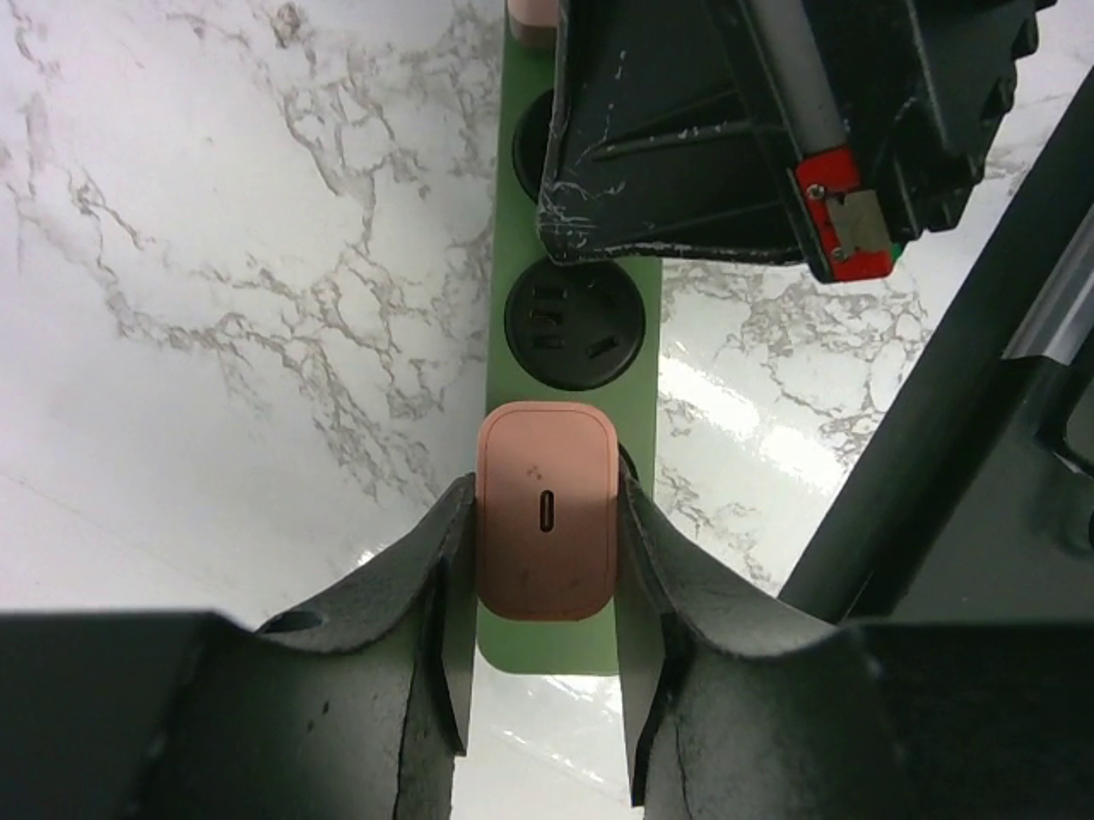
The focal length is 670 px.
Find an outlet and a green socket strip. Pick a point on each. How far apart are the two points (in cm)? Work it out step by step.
Outlet: pixel (575, 320), depth ≈ 17.0 cm
Green socket strip: pixel (578, 648), depth ≈ 17.4 cm
Difference across the image ≈ 8.5 cm
Depth difference = 17.4 - 17.0 = 0.4 cm
Total distance = √(difference across the image² + depth difference²) = √(8.5² + 0.4²) = 8.5 cm
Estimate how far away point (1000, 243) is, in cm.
22.8
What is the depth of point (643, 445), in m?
0.173
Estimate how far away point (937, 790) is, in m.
0.032
